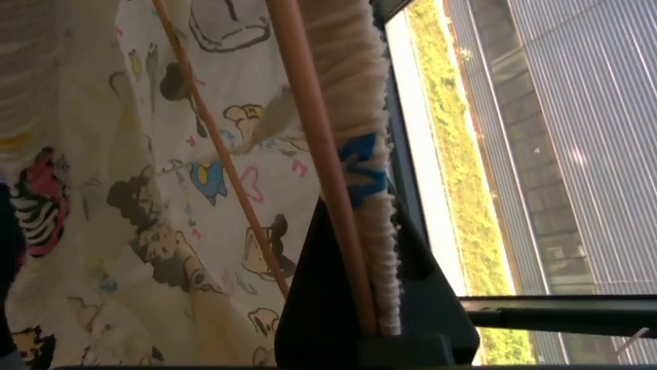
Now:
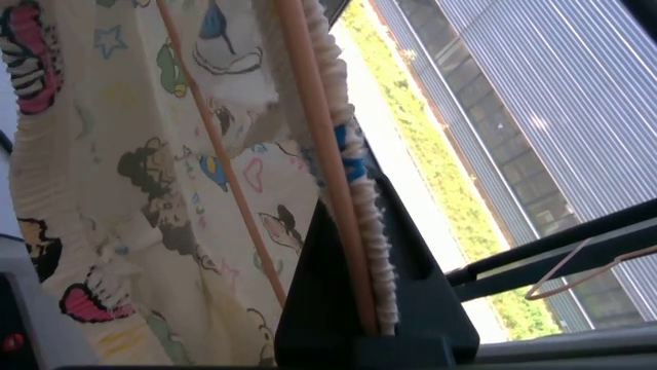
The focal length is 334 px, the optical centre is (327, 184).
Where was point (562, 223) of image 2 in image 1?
[570, 263]
